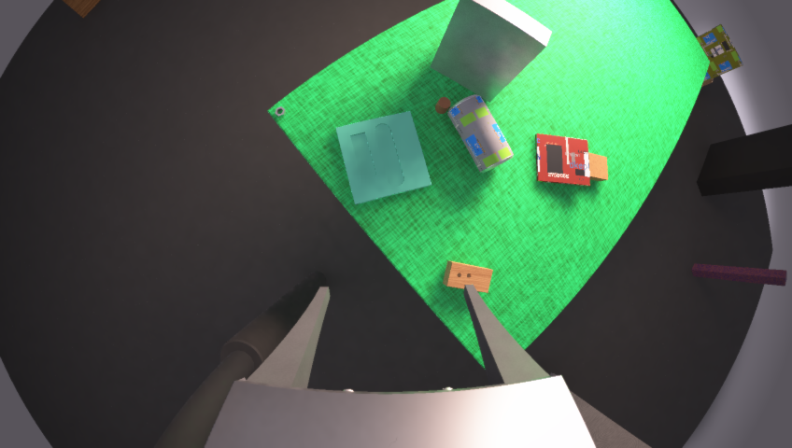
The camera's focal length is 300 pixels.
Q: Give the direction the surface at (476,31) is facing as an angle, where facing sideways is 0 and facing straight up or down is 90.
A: 0°
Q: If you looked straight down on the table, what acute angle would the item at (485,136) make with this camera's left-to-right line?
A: 62°
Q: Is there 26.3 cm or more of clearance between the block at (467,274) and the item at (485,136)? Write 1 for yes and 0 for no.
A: 0
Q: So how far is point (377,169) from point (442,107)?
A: 15.4 cm
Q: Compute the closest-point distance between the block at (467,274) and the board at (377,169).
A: 13.0 cm
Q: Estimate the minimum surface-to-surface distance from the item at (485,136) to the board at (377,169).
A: 6.0 cm
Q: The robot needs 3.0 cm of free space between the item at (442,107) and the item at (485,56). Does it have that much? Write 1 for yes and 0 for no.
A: 1
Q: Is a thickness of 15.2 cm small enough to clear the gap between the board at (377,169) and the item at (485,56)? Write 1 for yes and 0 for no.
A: 0
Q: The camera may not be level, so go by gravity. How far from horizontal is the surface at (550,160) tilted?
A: 14°
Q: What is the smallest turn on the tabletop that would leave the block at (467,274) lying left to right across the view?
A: 12°
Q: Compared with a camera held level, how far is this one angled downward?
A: 84°
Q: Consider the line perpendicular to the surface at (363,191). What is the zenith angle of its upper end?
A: 0°
